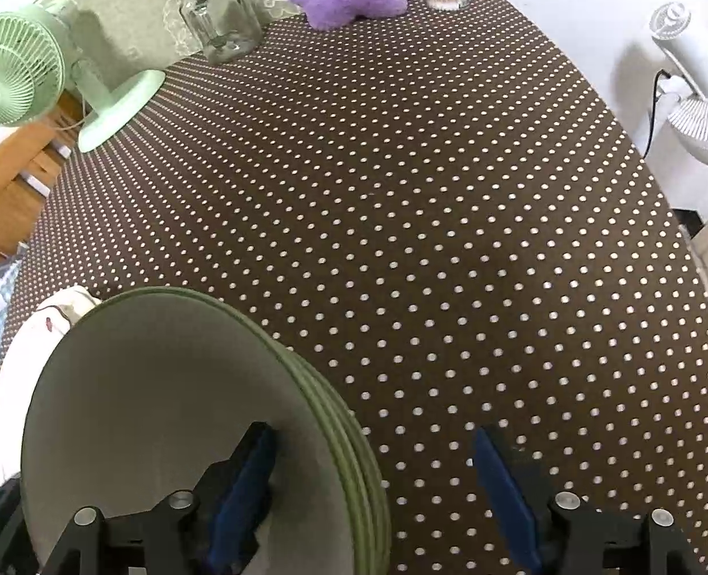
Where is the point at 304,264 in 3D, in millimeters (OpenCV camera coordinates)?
(-28, -14, 202)

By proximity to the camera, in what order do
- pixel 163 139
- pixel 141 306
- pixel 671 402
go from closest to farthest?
1. pixel 141 306
2. pixel 671 402
3. pixel 163 139

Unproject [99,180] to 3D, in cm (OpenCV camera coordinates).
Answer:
(-30.4, -14.1, 33.0)

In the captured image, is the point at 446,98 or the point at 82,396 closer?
the point at 82,396

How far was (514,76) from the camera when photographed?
248 mm

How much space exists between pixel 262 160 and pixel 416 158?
0.374 ft

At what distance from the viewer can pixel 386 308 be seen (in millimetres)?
180

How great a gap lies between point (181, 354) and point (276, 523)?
62 mm

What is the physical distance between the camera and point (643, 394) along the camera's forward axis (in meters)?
0.130

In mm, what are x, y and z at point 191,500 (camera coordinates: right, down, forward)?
(-41, 50, 67)

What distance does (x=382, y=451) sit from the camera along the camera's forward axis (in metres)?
0.151

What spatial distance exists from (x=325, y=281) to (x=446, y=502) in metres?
0.130

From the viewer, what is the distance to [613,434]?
127 mm

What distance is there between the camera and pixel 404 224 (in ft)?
0.655

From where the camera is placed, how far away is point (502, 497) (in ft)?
0.243

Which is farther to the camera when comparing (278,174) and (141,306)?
(278,174)

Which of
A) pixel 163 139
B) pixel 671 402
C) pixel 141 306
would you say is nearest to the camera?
pixel 141 306

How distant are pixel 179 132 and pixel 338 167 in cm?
20.6

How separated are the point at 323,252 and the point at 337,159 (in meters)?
0.076

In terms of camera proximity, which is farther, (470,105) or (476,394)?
(470,105)

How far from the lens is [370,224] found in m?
0.204

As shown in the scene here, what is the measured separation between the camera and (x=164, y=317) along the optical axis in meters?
0.091

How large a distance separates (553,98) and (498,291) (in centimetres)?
19.6
